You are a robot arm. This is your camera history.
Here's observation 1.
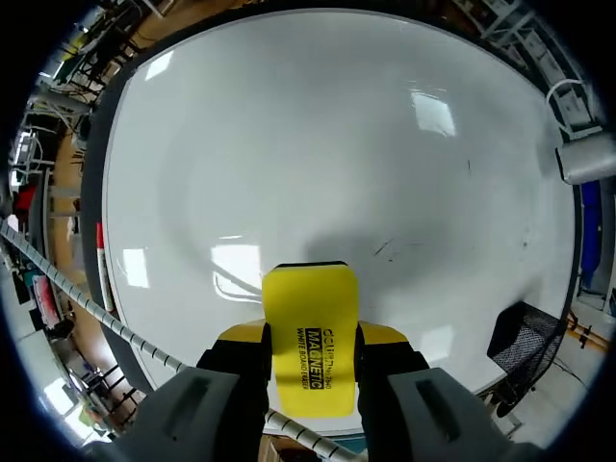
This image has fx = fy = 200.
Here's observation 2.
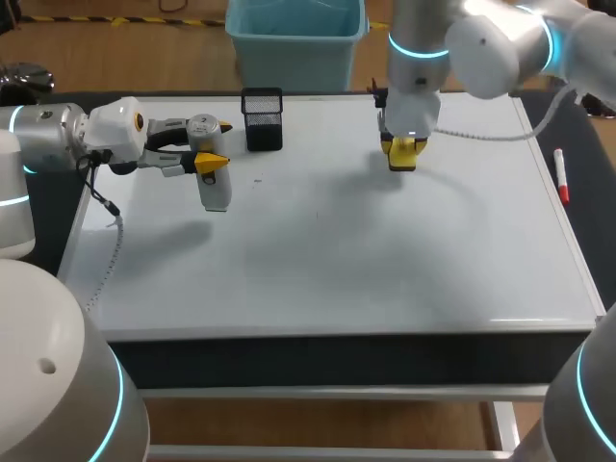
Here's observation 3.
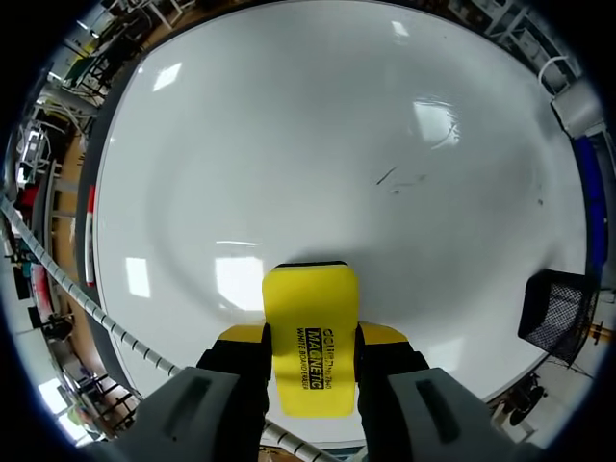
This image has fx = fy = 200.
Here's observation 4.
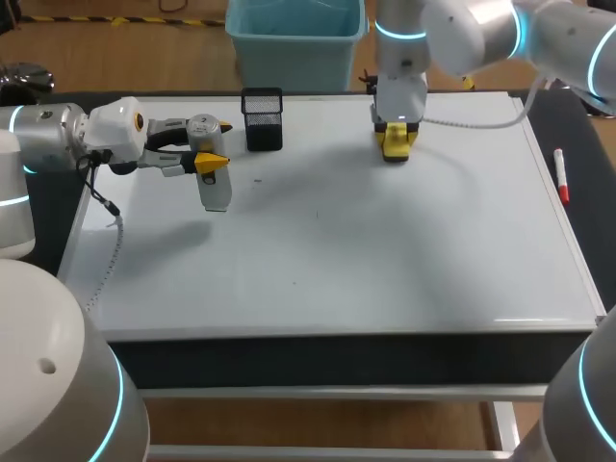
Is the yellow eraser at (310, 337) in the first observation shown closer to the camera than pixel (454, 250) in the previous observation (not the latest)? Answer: Yes
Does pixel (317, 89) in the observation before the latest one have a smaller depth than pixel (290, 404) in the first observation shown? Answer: No
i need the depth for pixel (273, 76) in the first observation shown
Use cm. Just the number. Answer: 15.0
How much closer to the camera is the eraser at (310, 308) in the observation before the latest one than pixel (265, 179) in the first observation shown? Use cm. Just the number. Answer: 6.4
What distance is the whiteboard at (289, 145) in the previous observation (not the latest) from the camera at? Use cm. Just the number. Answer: 13.5
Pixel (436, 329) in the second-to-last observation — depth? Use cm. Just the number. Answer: 12.6
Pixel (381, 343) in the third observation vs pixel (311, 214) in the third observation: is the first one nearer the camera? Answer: Yes
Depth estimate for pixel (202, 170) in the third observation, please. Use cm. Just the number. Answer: 13.9
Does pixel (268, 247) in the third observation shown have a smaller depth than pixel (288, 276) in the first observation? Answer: No
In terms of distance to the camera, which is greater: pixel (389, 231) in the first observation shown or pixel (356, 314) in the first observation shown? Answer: pixel (389, 231) in the first observation shown
